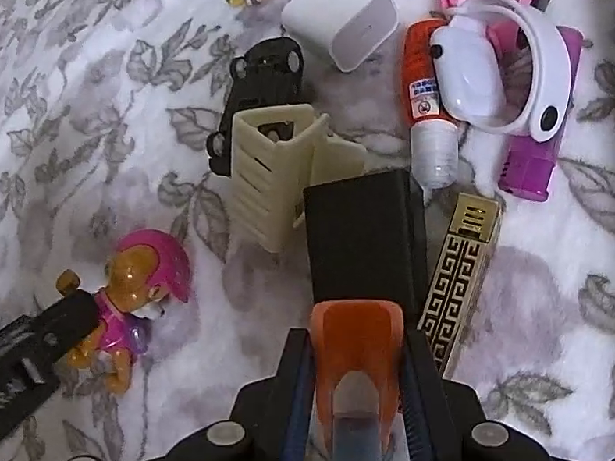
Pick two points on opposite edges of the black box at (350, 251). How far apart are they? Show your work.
Physical size ~ 4.2 cm
Endpoints: (308, 255), (426, 246)
Size in pixels = sqrt((426 - 308)**2 + (255 - 246)**2) = 118 px
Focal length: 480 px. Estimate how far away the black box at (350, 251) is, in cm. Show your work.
Distance from the camera = focal length * physical size / size in pixels = 480 * 4.2 / 118 = 17.1 cm
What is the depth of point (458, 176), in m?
0.192
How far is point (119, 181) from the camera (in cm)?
26.7
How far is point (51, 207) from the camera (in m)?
0.289
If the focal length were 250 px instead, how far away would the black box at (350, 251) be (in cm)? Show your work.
Distance from the camera = focal length * physical size / size in pixels = 250 * 4.2 / 118 = 8.9 cm
